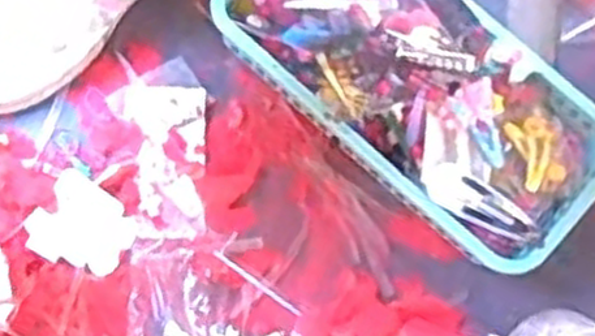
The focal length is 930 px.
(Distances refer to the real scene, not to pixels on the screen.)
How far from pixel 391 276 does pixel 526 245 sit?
0.281 feet

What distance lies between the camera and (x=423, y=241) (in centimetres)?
63.9

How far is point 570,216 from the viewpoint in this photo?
61.5 centimetres

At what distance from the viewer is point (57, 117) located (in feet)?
2.03

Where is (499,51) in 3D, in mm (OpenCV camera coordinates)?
(125, -72, 627)

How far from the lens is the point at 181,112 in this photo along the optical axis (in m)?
0.63

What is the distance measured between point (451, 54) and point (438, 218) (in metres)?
0.10

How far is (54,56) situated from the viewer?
0.60 meters

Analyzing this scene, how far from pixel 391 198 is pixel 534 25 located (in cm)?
15.5

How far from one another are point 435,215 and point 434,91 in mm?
76

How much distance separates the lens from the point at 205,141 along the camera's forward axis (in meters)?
0.63

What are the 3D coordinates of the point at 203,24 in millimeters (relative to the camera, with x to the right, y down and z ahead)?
(-66, -100, 660)

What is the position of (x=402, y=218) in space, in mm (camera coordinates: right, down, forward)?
(69, 34, 638)

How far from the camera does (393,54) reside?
2.008ft

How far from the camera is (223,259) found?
0.60 m

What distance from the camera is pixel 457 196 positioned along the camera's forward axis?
1.951 ft

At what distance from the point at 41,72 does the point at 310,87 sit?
0.18 m

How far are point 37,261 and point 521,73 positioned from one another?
327 millimetres
